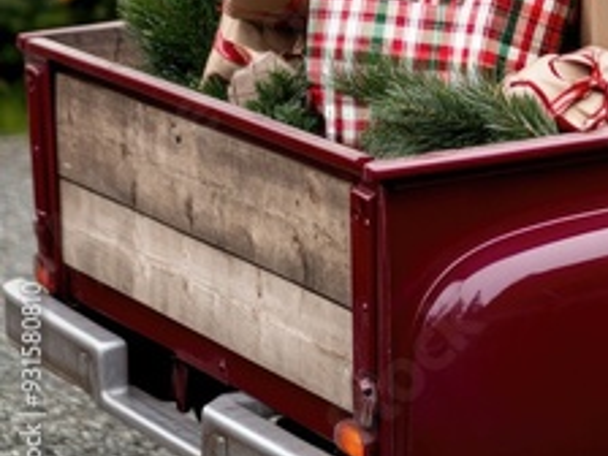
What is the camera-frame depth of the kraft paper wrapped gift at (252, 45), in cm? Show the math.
Edge pixels: (211, 48), (302, 48)
Real size across the line of sight ~ 17.6 cm
Apparent size = 302 - 211 = 91 px
Focal length ~ 2200 px
Distance = focal length * real size / apparent size = 2200 * 17.6 / 91 = 425.5 cm
